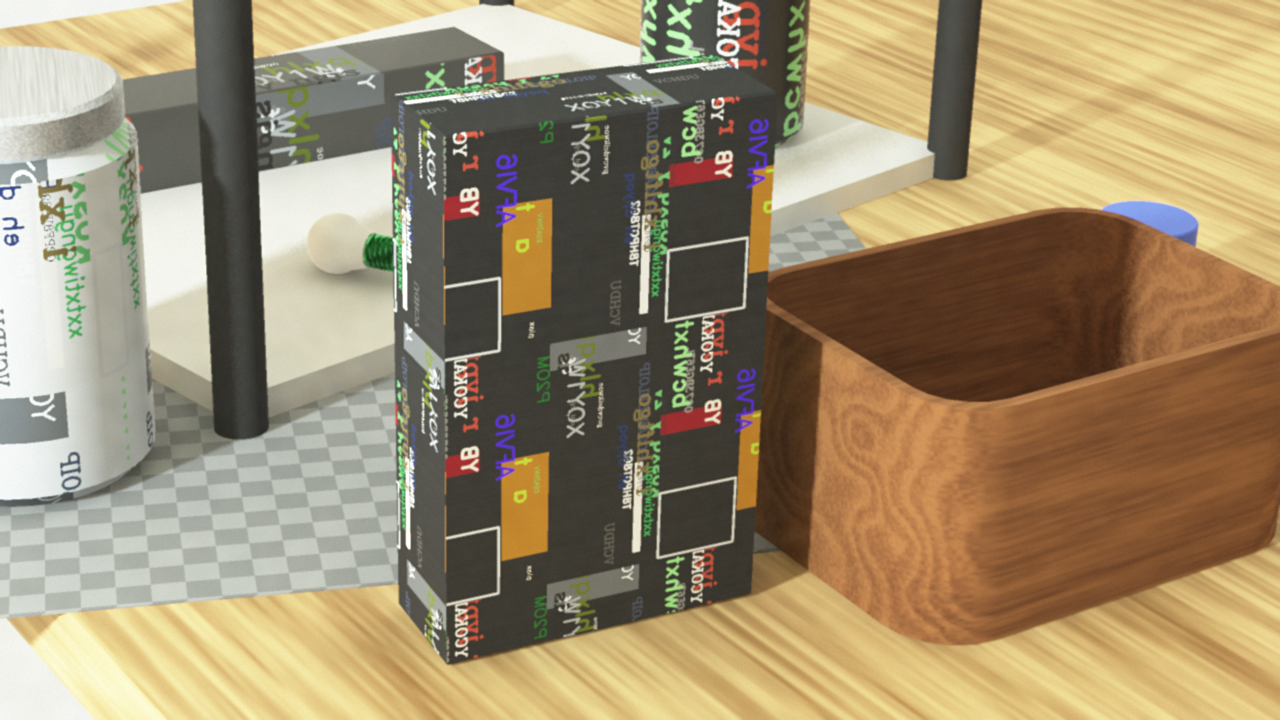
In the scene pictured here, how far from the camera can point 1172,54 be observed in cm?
130.4

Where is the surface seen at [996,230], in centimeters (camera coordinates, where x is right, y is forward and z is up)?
(12.4, 84.4, 4.5)

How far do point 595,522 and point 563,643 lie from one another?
40 mm

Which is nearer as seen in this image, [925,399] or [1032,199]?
[925,399]

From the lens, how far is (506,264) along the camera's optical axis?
67.8 centimetres

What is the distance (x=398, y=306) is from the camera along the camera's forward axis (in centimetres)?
70.8

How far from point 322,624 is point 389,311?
212 mm

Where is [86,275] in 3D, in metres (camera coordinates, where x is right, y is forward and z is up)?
(-0.177, 0.779, 0.027)

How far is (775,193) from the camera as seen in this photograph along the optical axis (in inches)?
41.71

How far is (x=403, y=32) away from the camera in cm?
125.9

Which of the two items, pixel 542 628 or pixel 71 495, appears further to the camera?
pixel 71 495

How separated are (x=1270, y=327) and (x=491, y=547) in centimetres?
25.8

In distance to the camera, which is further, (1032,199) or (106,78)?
(1032,199)

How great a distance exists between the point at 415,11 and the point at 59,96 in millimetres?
580

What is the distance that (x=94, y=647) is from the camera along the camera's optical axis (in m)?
0.730

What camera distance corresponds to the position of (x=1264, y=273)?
102.4 centimetres

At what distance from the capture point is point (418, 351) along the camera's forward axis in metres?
0.699
